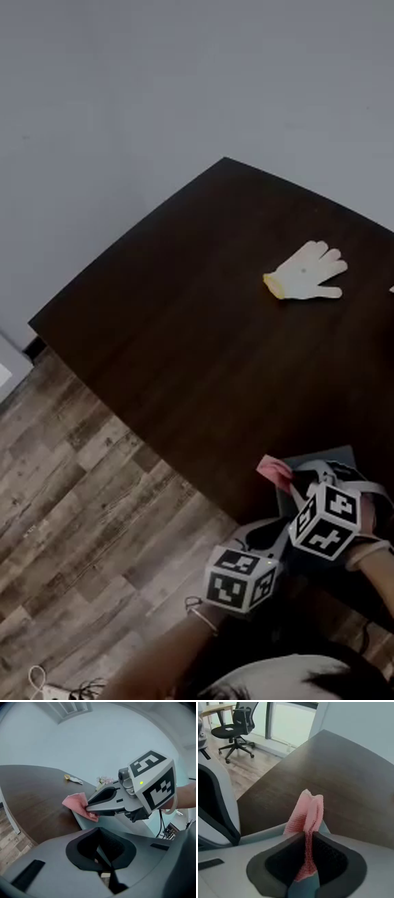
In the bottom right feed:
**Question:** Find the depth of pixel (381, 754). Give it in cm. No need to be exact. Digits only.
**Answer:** 87

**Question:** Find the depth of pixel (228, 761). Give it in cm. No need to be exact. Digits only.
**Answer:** 134

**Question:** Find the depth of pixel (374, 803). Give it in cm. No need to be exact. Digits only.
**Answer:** 20

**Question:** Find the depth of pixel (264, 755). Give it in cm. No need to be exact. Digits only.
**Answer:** 160

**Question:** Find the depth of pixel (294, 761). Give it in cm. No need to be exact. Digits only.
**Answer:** 25

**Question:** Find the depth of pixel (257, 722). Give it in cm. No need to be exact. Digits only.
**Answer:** 160

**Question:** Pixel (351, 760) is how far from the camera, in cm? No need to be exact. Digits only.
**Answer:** 32

